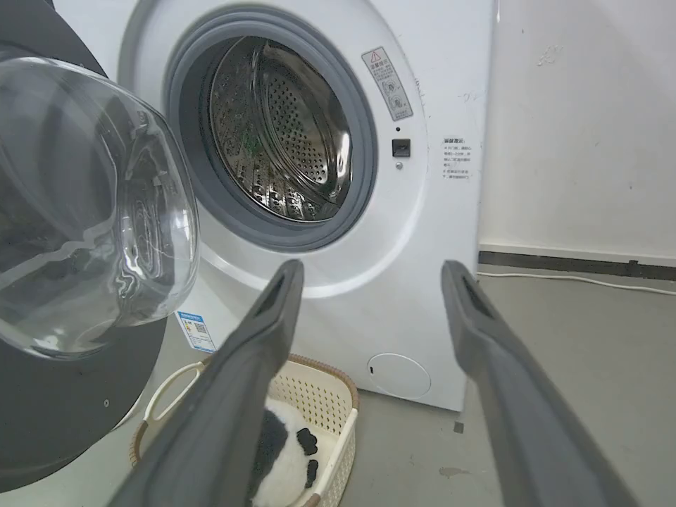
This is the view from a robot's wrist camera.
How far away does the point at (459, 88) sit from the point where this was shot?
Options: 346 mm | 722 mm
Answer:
346 mm
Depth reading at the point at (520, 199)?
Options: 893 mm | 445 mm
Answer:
893 mm
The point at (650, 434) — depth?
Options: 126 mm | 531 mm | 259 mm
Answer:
531 mm
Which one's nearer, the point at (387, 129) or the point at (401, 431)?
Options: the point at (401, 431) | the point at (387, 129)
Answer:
the point at (387, 129)
